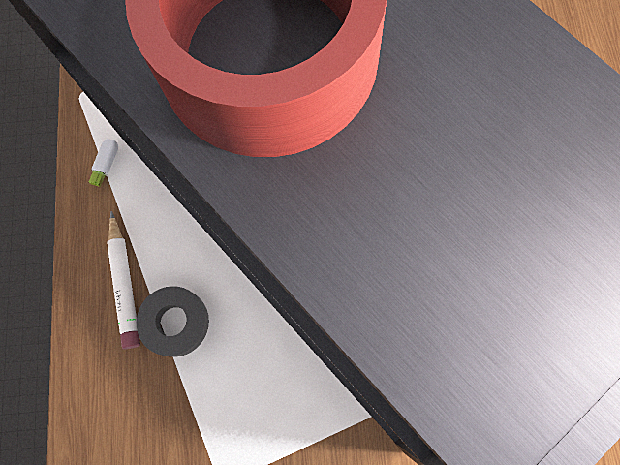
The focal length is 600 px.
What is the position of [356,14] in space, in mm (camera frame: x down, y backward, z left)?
(-83, -228, -18)

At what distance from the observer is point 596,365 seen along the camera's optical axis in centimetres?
23.6

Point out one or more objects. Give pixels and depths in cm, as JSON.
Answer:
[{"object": "plug", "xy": [104, 161], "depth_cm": 66.3}, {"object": "marker", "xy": [122, 287], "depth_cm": 62.1}]

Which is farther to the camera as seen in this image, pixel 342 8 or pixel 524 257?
pixel 342 8

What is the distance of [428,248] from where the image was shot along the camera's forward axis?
252 mm

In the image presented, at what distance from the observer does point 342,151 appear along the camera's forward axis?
0.265m

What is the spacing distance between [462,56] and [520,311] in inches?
4.65

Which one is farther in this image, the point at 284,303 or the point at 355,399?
the point at 355,399

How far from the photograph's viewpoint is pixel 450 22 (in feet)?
0.918

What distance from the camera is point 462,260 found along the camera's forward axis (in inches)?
9.83

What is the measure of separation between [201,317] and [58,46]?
0.283 meters

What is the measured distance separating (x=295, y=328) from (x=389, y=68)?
0.377 metres

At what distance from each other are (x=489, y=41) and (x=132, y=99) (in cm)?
16.7

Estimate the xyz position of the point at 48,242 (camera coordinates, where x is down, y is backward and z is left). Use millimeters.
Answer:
(27, -1595, 695)

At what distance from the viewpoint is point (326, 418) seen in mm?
596

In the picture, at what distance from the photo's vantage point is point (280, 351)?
615 millimetres

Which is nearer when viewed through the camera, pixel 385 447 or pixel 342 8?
pixel 342 8

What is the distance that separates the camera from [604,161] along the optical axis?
0.259 metres
